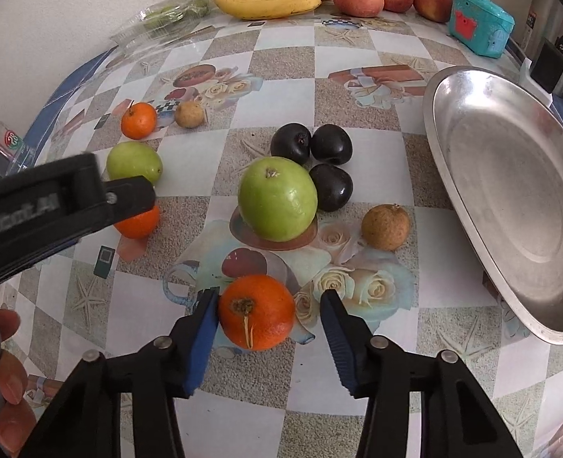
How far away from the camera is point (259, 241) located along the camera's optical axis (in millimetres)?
145

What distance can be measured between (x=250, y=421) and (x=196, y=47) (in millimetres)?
392

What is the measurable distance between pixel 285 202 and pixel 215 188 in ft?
0.254

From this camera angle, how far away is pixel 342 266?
0.436ft

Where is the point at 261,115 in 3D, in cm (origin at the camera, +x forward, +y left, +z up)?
(18.3, 1.5, 9.0)

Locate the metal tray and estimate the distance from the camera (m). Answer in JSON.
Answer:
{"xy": [451, 123], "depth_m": 0.150}

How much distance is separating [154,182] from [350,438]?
206 mm

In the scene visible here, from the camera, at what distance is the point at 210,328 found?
0.320 feet

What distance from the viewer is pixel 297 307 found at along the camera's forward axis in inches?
5.04

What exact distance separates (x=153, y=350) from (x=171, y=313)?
2.88 inches

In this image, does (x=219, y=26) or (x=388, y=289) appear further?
(x=219, y=26)

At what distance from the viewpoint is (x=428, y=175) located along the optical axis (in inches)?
5.69

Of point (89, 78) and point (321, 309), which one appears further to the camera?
point (89, 78)

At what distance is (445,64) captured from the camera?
184 mm

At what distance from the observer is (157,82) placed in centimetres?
23.7

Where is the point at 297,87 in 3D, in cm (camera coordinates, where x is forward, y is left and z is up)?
(18.9, -1.5, 12.1)

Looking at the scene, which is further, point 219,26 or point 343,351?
point 219,26

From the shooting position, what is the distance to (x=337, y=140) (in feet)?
0.457
